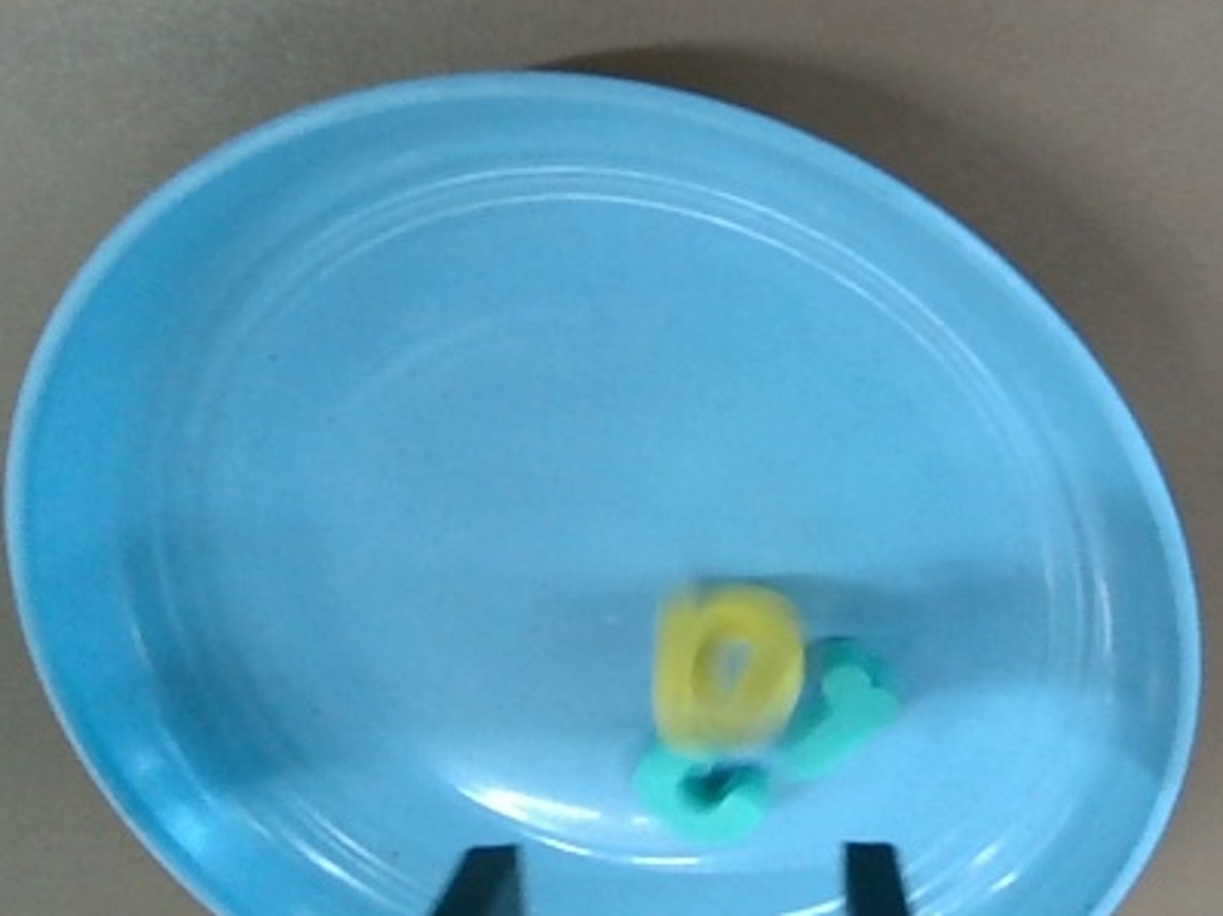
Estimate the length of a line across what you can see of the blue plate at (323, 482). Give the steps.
Real span ≈ 19.0 cm
Opposite edges: (41, 339), (1170, 815)
Apparent span = √((1170 − 41)² + (815 − 339)²) = 1225 px
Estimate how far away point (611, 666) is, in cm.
21.8
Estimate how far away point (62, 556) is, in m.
0.199
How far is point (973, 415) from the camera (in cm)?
18.4
